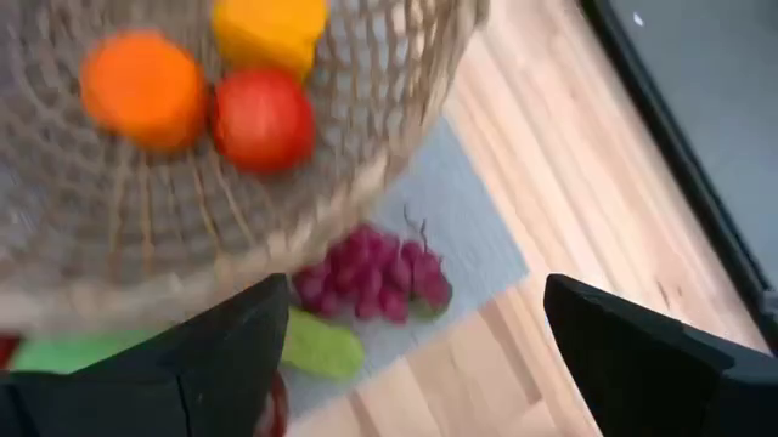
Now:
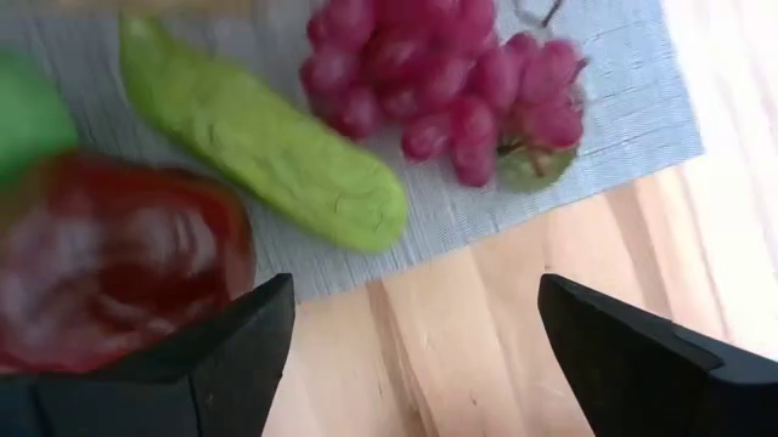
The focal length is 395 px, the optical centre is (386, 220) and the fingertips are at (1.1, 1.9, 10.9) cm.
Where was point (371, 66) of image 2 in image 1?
[333, 282]
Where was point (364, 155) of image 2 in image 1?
[336, 331]
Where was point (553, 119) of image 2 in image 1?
[434, 288]
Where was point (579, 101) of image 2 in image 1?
[444, 277]
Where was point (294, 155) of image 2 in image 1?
[302, 338]
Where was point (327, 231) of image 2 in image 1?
[323, 375]
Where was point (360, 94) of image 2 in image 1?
[329, 295]
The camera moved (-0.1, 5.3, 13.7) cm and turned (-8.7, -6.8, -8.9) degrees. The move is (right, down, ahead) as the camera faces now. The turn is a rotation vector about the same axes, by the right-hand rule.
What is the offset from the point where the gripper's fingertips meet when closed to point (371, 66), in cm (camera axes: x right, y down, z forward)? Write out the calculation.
In image 1: (333, 282)
Lens distortion: small
Corrected for the turn = (333, 282) rotated by (8.7, 6.8, 8.9) degrees = (376, 216)
Parallax in y = 216 - 66 = 150 px
Pixels from centre = 216 - 220 = -4 px
Depth = (focal length · move down - pixels from centre · move ahead) / parallax = (395 · 5.3 - (-4) · 13.7) / 150 = (2093.5 - (-54.8)) / 150 = 2148.3 / 150 = 14.3 cm
Right of the camera = (x - centre x) · depth / focal length = (371 - 386) · 14.3 / 395 = -0.5 cm
Down from the camera = (y - centre y) · depth / focal length = (66 - 220) · 14.3 / 395 = -5.6 cm
Offset = (right, down, depth) - fingertips = (-0.5, -5.6, 14.3) - (1.1, 1.9, 10.9) = (-1.6, -7.5, 3.4) cm
Is that point where the fingertips would close? no
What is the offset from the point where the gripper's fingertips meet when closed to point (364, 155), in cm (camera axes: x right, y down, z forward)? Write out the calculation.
In image 1: (336, 331)
Lens distortion: small
Corrected for the turn = (336, 331) rotated by (8.7, 6.8, 8.9) degrees = (372, 263)
Parallax in y = 263 - 155 = 108 px
Pixels from centre = 263 - 220 = 43 px
Depth = (focal length · move down - pixels from centre · move ahead) / parallax = (395 · 5.3 - 43 · 13.7) / 108 = (2093.5 - 589.1) / 108 = 1504.4 / 108 = 13.9 cm
Right of the camera = (x - centre x) · depth / focal length = (364 - 386) · 13.9 / 395 = -0.8 cm
Down from the camera = (y - centre y) · depth / focal length = (155 - 220) · 13.9 / 395 = -2.3 cm
Offset = (right, down, depth) - fingertips = (-0.8, -2.3, 13.9) - (1.1, 1.9, 10.9) = (-1.9, -4.2, 3.0) cm
Is that point where the fingertips would close? no
